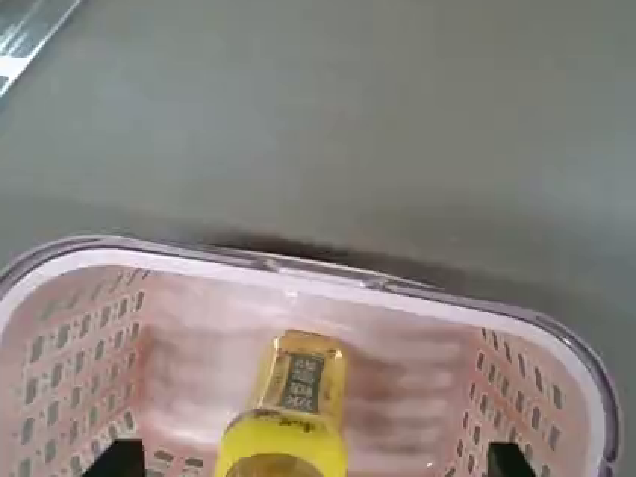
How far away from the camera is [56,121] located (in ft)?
1.389

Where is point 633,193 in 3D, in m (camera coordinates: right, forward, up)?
(0.230, 0.415, 0.033)

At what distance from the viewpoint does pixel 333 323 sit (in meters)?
0.427

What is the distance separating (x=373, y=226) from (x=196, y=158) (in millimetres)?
135

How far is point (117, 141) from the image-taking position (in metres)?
0.424

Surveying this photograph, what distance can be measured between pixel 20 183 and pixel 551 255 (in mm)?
386

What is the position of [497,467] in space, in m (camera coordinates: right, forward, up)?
(0.039, 0.124, -0.050)

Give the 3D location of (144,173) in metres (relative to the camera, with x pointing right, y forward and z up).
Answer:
(-0.122, 0.426, 0.046)

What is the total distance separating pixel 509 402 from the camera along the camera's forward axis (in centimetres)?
34.6

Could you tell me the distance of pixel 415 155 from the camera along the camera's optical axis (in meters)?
0.418

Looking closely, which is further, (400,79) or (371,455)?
(371,455)

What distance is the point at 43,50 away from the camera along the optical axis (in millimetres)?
417

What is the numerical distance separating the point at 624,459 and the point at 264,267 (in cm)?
35.5

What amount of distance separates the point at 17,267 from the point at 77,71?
0.679 feet

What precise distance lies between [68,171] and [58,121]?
0.115ft

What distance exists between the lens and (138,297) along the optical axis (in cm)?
40.3

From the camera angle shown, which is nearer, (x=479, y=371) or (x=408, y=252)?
(x=479, y=371)

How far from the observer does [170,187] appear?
1.400 ft

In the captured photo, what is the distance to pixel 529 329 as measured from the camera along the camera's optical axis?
254 mm

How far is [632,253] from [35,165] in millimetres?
436
